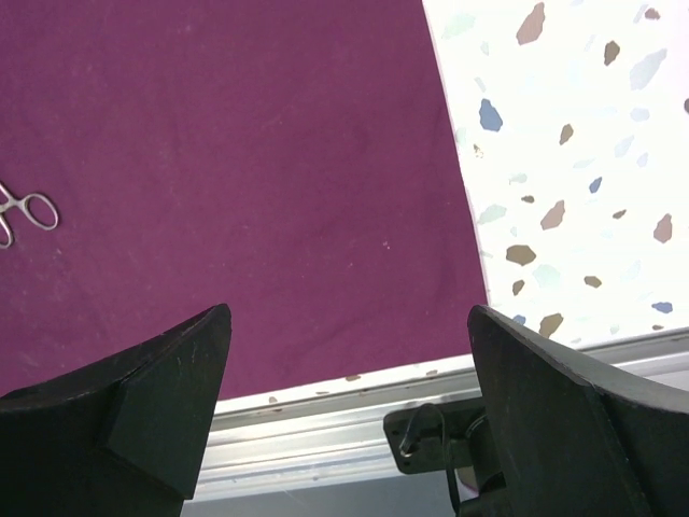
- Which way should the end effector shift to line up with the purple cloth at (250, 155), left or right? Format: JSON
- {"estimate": "left"}
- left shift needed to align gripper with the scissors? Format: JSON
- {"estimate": true}
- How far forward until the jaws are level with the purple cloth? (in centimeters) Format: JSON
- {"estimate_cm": 15.7}
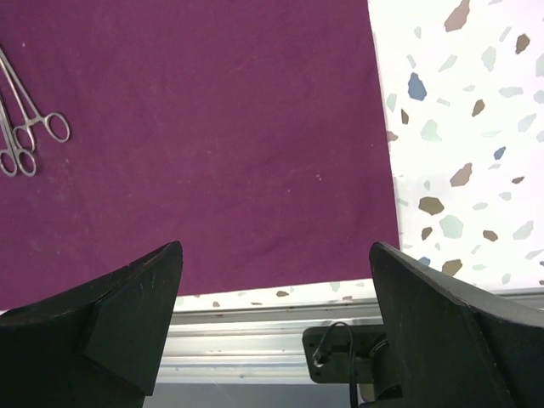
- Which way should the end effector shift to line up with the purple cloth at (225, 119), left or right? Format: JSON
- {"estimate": "left"}
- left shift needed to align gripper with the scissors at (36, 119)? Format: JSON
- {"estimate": true}
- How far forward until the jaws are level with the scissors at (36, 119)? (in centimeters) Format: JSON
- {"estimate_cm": 19.4}
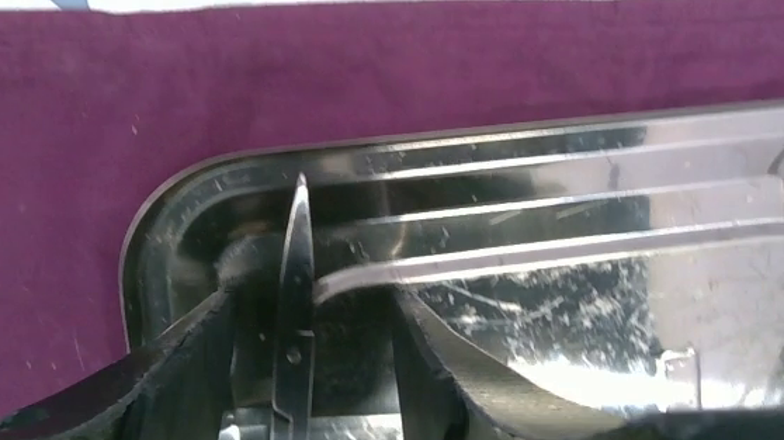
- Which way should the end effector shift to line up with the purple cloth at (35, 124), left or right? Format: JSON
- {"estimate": "left"}
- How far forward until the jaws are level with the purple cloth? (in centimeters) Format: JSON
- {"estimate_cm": 3.0}
